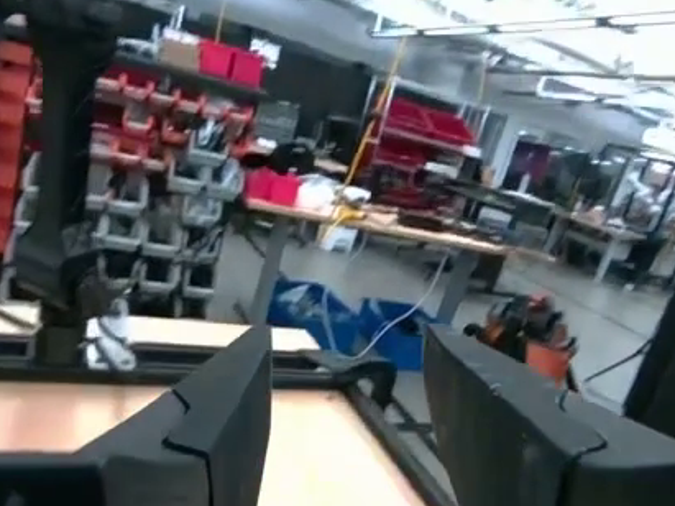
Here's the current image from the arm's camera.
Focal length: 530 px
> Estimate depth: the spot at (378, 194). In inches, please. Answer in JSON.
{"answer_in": 124.2}
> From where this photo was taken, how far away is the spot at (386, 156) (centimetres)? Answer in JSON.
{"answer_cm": 502.5}
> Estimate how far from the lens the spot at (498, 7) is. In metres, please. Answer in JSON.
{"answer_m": 5.044}
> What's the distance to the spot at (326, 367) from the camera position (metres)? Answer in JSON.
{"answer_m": 0.738}
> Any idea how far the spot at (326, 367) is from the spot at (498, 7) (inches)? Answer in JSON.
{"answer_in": 203.9}
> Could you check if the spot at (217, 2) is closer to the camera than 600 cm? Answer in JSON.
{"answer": true}
